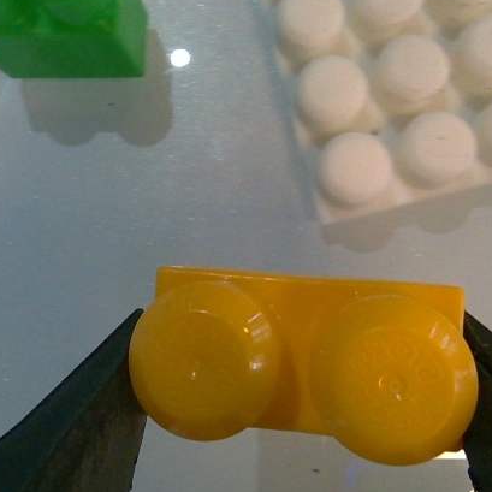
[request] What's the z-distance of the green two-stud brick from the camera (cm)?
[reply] 16.4 centimeters.
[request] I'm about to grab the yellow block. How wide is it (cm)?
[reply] 2.8 centimeters.
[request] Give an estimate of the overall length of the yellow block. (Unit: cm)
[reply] 5.7 centimeters.
